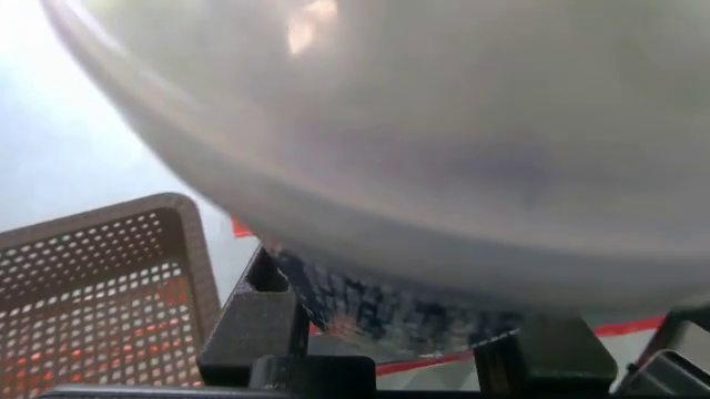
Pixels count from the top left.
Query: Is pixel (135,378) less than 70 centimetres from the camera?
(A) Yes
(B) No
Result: (A)
